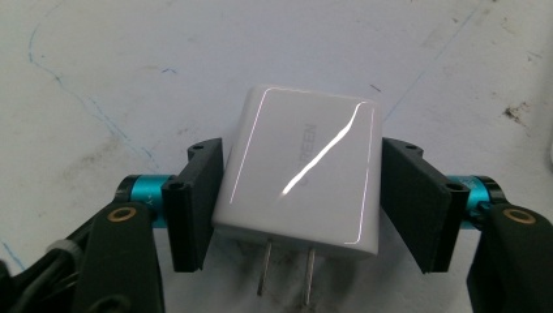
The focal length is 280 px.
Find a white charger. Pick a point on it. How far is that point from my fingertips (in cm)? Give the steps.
Where the fingertips would meet: pixel (302, 172), depth ~ 11.2 cm
White charger: pixel (298, 200), depth ~ 7.6 cm
Forward = object depth - fingertip depth = 7.6 - 11.2 = -3.6 cm
Right of the fingertips ~ -0.5 cm
Down from the fingertips ~ 0.5 cm
Distance = sqrt(forward**2 + right**2 + down**2) = sqrt((-3.6)**2 + (-0.5)**2 + 0.5**2) = 3.7 cm
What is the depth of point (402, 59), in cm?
13.4
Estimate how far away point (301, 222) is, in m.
0.07
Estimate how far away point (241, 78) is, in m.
0.13
